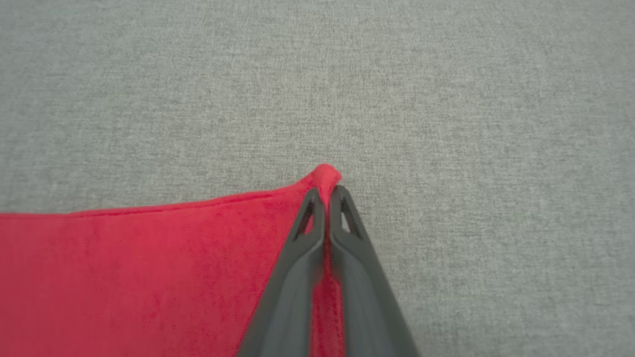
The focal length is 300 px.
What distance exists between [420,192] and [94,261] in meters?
0.136

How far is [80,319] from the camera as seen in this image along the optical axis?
4.14 inches

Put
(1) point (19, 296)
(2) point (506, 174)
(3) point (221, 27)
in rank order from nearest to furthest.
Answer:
(1) point (19, 296) → (2) point (506, 174) → (3) point (221, 27)

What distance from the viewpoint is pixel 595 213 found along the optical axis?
0.449 ft

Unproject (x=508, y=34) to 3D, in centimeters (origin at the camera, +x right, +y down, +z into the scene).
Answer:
(11.3, -8.5, 17.2)

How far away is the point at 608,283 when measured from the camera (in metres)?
0.127

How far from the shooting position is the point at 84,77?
0.145m

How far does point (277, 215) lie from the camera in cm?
12.2

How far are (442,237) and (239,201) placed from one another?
87mm

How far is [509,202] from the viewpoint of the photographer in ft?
0.443

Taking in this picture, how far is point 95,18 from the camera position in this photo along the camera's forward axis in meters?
0.163

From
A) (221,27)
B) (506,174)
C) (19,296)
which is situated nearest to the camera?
(19,296)

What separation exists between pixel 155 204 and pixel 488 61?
18.3 centimetres

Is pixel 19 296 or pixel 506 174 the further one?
pixel 506 174

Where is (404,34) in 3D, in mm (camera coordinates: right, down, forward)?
(50, -81, 166)

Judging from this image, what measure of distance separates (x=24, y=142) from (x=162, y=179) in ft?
0.229

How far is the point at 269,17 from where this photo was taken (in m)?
0.167

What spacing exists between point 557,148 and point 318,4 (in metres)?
0.151

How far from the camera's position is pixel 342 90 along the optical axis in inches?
5.90

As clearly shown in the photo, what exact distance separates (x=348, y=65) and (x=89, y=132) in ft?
0.424

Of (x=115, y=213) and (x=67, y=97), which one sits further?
(x=67, y=97)

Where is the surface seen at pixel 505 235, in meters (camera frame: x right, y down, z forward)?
(0.082, 0.025, 0.130)
